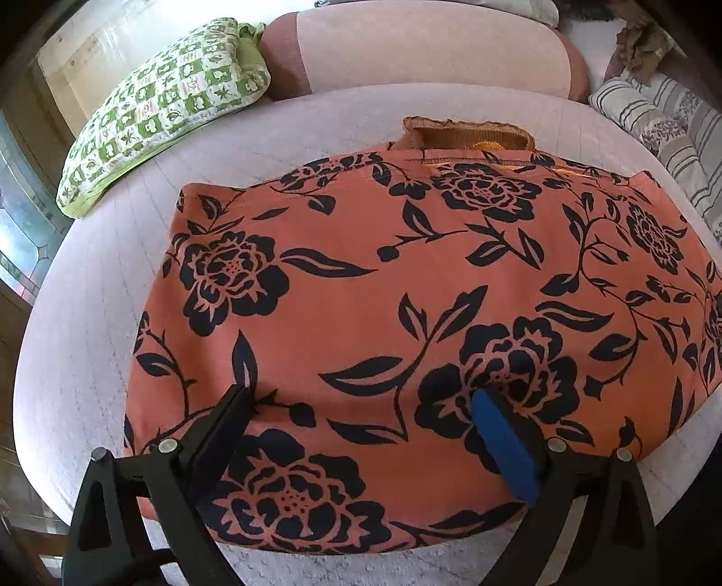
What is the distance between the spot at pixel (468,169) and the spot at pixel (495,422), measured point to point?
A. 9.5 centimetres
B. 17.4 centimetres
B

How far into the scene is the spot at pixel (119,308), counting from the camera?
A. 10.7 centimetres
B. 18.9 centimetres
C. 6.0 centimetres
B

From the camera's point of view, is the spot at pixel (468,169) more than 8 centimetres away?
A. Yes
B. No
A

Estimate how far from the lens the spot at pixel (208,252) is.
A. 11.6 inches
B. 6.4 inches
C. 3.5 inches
B

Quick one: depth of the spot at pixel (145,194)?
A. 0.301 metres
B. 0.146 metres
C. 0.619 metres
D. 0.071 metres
A

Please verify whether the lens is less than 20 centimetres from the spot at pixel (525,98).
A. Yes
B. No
B

